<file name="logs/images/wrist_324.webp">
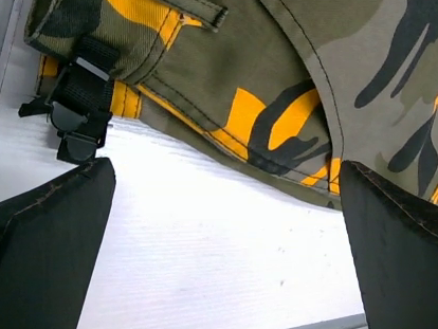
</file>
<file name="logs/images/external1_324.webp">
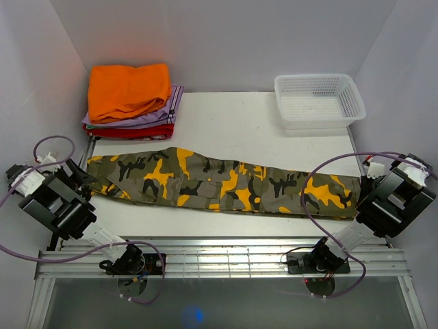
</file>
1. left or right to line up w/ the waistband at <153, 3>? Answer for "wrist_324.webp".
Left.
